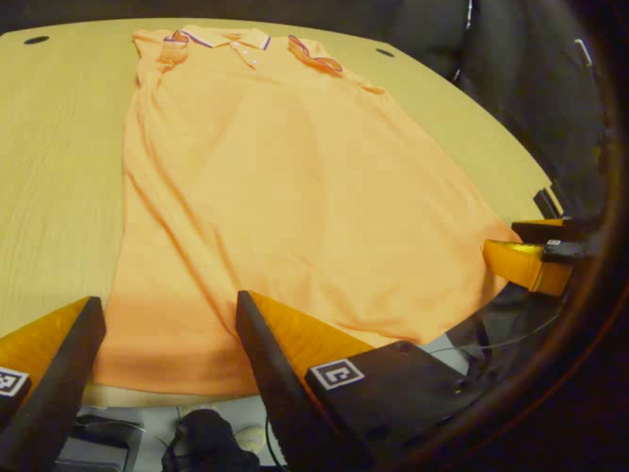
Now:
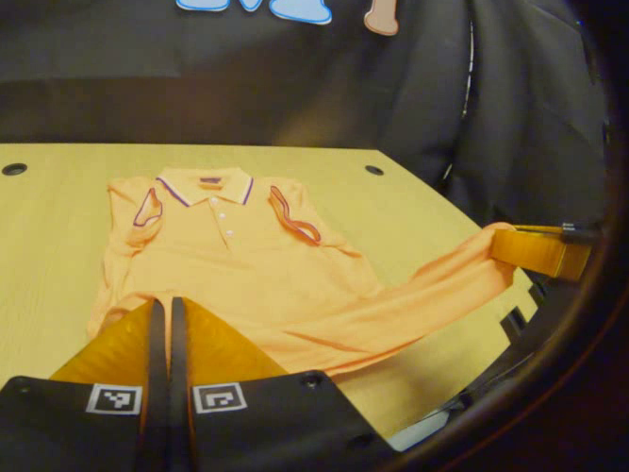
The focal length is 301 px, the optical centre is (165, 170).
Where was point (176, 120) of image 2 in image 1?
[192, 0]
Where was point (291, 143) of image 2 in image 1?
[303, 24]
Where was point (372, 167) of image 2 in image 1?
[383, 51]
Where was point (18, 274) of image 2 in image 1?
[47, 96]
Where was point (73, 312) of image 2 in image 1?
[107, 113]
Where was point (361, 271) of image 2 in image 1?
[385, 103]
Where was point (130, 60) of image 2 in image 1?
out of view
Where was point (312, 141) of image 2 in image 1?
[323, 28]
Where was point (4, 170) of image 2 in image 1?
[24, 42]
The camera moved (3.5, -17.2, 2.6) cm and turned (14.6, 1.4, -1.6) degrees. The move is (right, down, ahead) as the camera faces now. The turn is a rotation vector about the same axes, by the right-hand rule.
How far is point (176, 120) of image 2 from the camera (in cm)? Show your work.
Same point in image 1: (192, 0)
Lens distortion: too large to triangulate
Depth ≈ 74.3 cm
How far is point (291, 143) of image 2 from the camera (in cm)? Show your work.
Same point in image 1: (303, 24)
Lens distortion: too large to triangulate
Depth ≈ 79.1 cm
